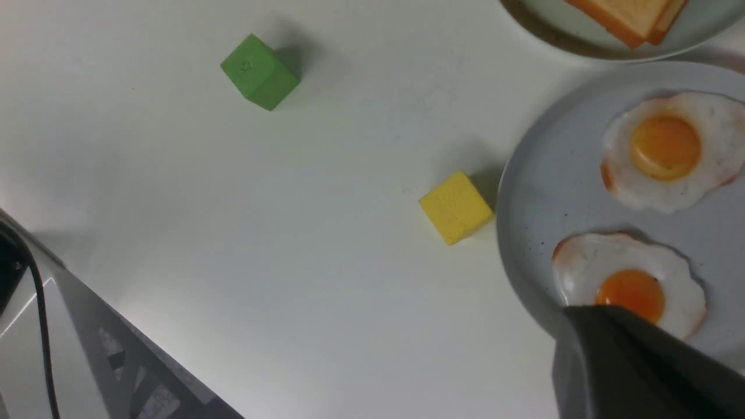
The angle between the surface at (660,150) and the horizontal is 3 deg.
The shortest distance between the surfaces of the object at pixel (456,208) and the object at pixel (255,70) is 0.143 m.
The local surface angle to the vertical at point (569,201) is 89 deg.
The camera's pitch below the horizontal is 70 deg.
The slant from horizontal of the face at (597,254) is 2 deg.
